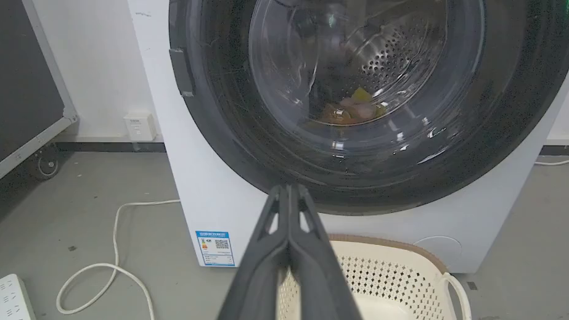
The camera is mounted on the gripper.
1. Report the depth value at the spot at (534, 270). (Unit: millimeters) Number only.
652
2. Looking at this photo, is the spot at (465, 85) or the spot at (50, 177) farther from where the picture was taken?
spot at (50, 177)
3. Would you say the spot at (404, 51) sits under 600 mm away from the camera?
Yes
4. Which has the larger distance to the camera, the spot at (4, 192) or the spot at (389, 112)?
spot at (4, 192)
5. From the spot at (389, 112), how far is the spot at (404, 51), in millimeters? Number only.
91
